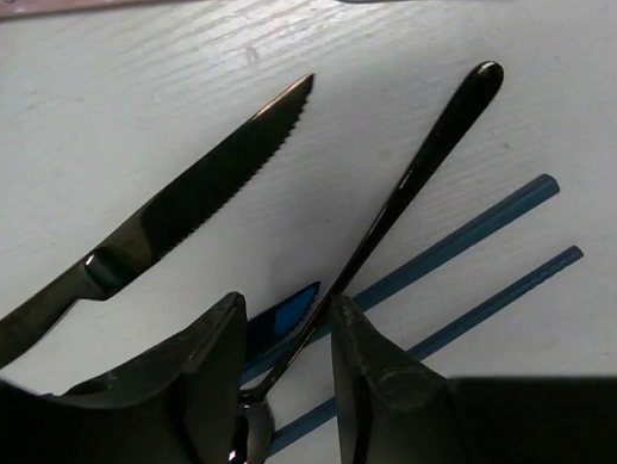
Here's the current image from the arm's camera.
<question>Length of the straight line joining the slim glossy black spoon near (409, 181) and pixel (535, 288) in cm? Roughly is fine. Just the number.</question>
<answer>7</answer>
<question>Please compute the straight-line distance between pixel (166, 427) and pixel (1, 92). Report lengths in cm. Roughly is fine. Just the number.</question>
<answer>15</answer>
<question>Could you tell me how far apart pixel (185, 82) and pixel (367, 161) really are in cm? Roughly is fine. Just the number.</question>
<answer>7</answer>
<question>What's the depth of the slim glossy black spoon near (409, 181) in this frame in cm? Roughly is fine. Just the number.</question>
<answer>16</answer>
<question>How far is it from pixel (11, 359) over to pixel (446, 178) in cm? Roughly is fine. Just the number.</question>
<answer>20</answer>
<question>Find the depth of pixel (367, 161). Report lengths in cm. Roughly is fine. Just the number.</question>
<answer>16</answer>
